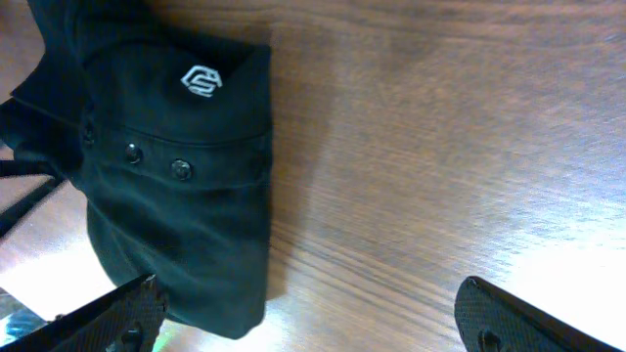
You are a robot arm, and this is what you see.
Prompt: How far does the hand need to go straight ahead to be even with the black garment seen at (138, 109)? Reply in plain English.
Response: The black garment seen at (138, 109) is 10.3 cm ahead.

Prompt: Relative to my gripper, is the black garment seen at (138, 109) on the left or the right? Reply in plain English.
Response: It's left for the black garment seen at (138, 109).

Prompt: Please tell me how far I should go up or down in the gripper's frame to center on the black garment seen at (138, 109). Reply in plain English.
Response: That's 3.2 cm up, gripper frame.

